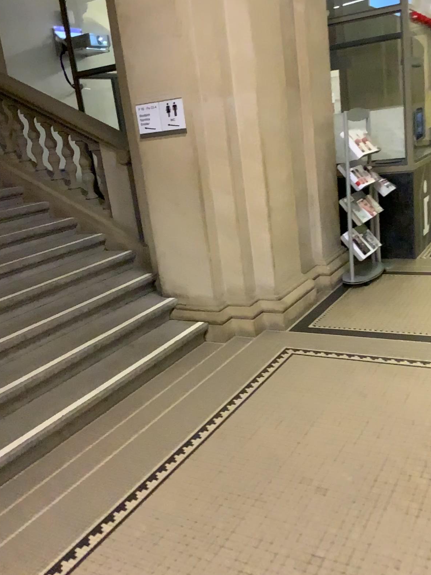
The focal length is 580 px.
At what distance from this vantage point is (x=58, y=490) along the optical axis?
2.79m

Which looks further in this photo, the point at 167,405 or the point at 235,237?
the point at 235,237

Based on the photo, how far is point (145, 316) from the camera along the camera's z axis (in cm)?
445

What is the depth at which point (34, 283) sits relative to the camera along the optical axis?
174 inches

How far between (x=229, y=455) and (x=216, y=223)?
2.01 meters

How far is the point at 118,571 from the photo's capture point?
2207mm

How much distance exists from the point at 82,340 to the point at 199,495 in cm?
172

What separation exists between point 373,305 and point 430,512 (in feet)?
8.46

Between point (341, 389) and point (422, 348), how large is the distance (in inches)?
30.5

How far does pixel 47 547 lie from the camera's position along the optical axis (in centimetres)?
238

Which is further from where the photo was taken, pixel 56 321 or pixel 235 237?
pixel 235 237

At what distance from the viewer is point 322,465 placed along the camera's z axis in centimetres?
270

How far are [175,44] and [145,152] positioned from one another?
2.63 feet

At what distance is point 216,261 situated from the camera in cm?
446

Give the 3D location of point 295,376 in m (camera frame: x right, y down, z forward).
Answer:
(0.51, 0.57, 3.69)

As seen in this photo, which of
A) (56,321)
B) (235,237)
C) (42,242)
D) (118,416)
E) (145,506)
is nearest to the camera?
(145,506)

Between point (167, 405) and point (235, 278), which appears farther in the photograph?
point (235, 278)

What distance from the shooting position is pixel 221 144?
4.34 m

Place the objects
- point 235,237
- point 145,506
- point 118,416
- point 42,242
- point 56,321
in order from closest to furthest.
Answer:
point 145,506 < point 118,416 < point 56,321 < point 235,237 < point 42,242

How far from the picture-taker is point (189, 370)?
400 centimetres

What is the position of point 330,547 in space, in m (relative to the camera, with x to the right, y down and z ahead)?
(0.44, 0.99, 2.19)

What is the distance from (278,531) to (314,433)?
0.76 m

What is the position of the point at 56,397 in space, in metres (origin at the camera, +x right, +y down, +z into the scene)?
(-0.94, 0.65, 3.43)
